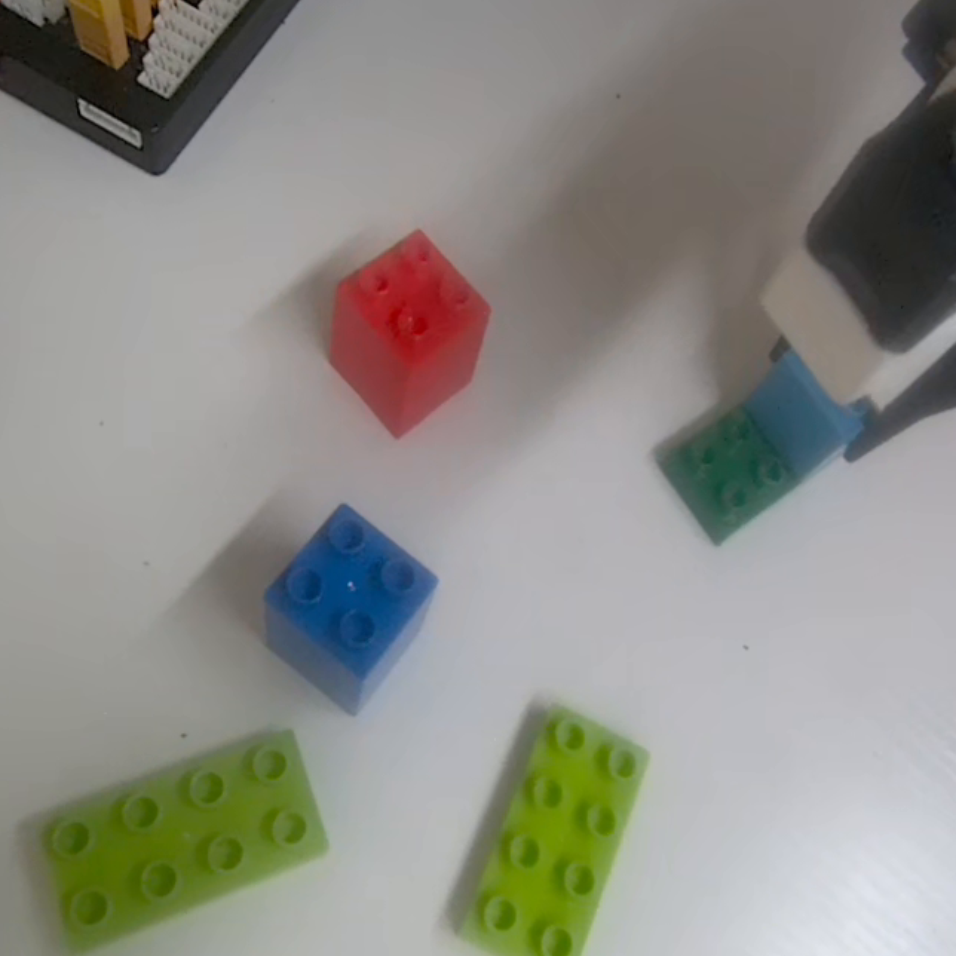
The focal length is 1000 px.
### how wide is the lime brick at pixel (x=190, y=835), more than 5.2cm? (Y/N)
N

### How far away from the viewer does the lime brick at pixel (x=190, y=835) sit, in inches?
From where the picture was taken, the lime brick at pixel (x=190, y=835) is about 9.6in away.

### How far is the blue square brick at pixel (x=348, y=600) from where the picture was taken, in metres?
Along the camera's viewing axis, the blue square brick at pixel (x=348, y=600) is 0.245m out.

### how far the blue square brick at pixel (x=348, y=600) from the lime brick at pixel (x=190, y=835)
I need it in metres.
The blue square brick at pixel (x=348, y=600) and the lime brick at pixel (x=190, y=835) sit about 0.066m from each other.

